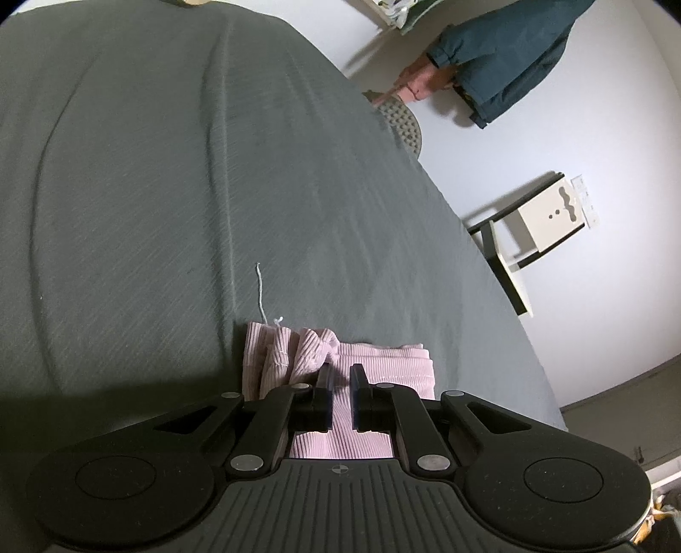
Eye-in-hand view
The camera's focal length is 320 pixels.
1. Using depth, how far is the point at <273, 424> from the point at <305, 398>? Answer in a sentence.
The 3D distance between the point at <273, 424> and the point at <305, 398> comes to 3 cm.
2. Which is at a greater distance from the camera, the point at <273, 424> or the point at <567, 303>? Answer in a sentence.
Out of the point at <273, 424> and the point at <567, 303>, the one further from the camera is the point at <567, 303>.
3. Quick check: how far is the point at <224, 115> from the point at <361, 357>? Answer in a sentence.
The point at <224, 115> and the point at <361, 357> are 20 cm apart.
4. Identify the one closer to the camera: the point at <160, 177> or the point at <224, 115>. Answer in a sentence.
Between the point at <160, 177> and the point at <224, 115>, the lens is nearest to the point at <160, 177>.
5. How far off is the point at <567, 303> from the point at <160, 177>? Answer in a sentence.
The distance separating the point at <160, 177> and the point at <567, 303> is roughly 234 cm.
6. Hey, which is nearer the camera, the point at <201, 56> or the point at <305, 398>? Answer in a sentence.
Out of the point at <201, 56> and the point at <305, 398>, closest to the camera is the point at <305, 398>.
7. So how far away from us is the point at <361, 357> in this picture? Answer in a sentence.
From the lens, the point at <361, 357> is about 20 cm away.
